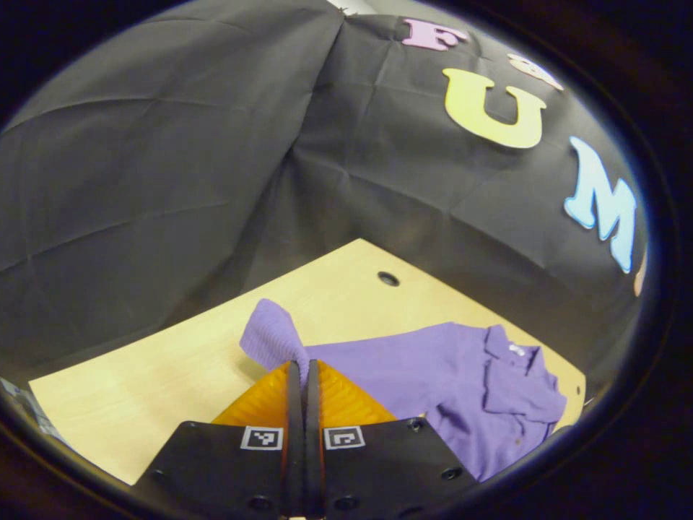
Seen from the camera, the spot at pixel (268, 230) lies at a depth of 94.8 centimetres.
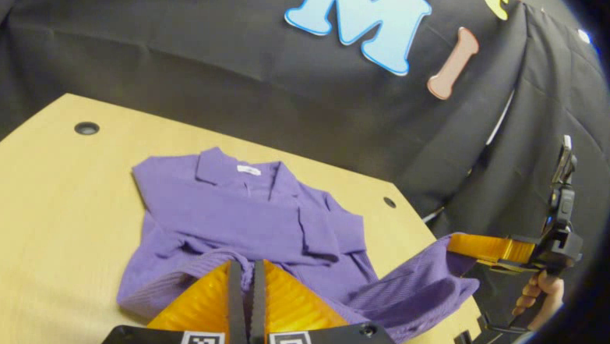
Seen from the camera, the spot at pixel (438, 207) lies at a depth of 114.7 centimetres.
